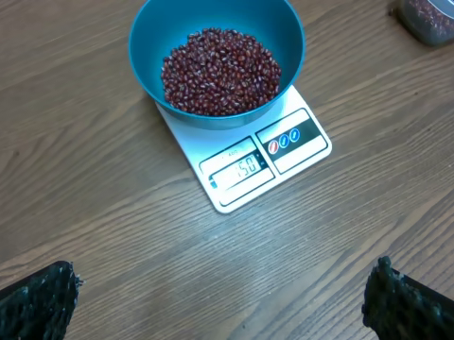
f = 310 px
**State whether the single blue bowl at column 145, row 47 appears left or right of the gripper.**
left

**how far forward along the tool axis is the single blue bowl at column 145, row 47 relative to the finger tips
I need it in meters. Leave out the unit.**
0.266

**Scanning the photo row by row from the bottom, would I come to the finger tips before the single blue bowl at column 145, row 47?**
yes

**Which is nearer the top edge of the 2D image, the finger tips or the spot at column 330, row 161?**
the spot at column 330, row 161

